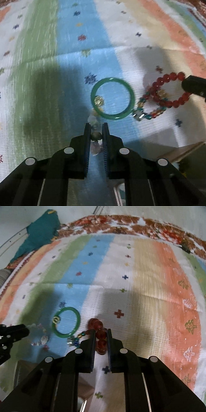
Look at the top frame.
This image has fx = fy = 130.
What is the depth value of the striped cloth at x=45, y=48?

Approximately 0.231 m.

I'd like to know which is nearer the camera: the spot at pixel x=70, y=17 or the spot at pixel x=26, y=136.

Closer: the spot at pixel x=26, y=136

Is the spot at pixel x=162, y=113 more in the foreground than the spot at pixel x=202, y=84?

nope

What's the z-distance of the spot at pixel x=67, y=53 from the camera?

Around 0.231 m.

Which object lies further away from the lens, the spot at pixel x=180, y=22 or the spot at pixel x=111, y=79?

The spot at pixel x=180, y=22 is the more distant one.

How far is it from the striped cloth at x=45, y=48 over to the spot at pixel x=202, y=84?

0.291 m

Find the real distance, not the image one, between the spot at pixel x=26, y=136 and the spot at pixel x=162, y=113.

Close to 0.233 m.

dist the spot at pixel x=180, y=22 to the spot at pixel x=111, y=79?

Just about 0.426 m.

